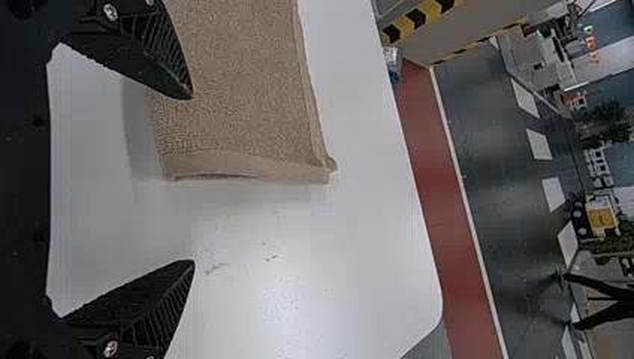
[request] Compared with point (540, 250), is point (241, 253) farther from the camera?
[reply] no
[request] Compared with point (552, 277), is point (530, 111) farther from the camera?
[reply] yes
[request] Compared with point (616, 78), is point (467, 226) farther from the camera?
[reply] no
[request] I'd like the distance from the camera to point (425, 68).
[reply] approx. 2.84 m
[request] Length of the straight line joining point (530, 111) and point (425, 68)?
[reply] approx. 4.77 m
